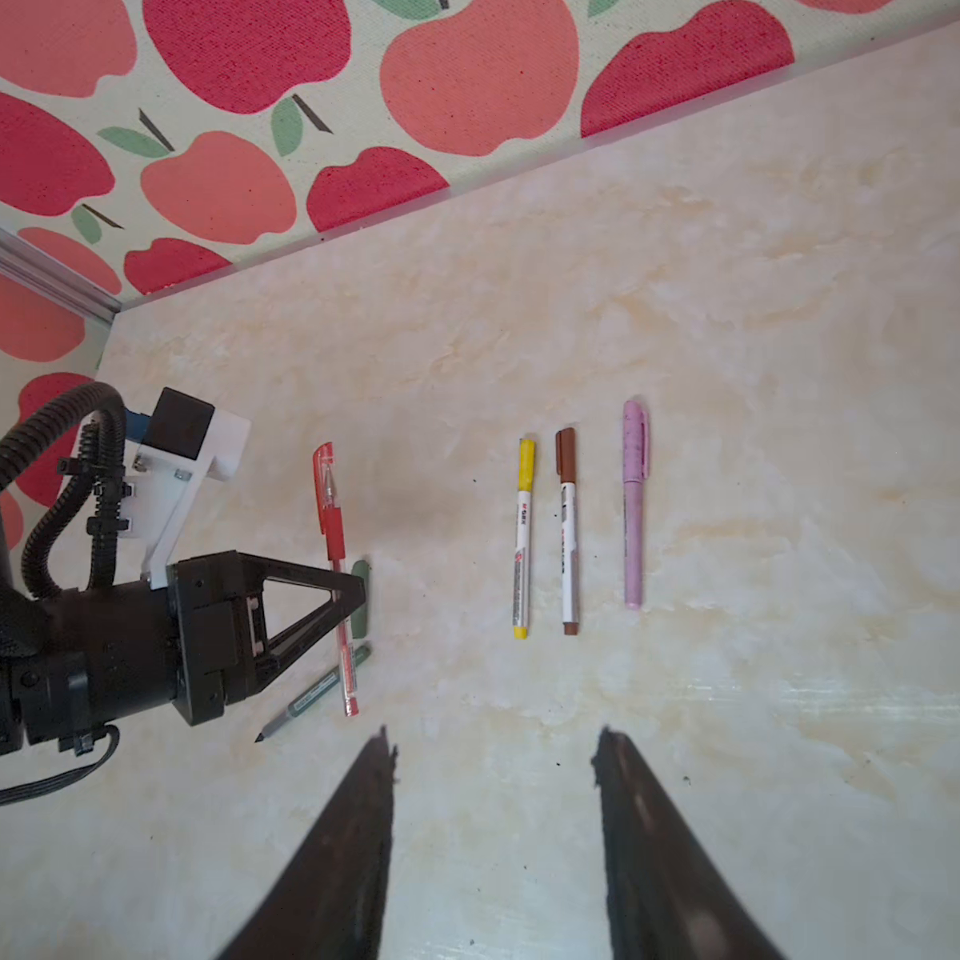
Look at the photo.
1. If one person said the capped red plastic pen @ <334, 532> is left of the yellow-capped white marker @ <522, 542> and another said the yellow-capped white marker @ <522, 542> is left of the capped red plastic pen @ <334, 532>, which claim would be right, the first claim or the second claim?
The first claim
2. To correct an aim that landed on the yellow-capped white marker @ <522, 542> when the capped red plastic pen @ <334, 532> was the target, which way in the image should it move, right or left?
Left
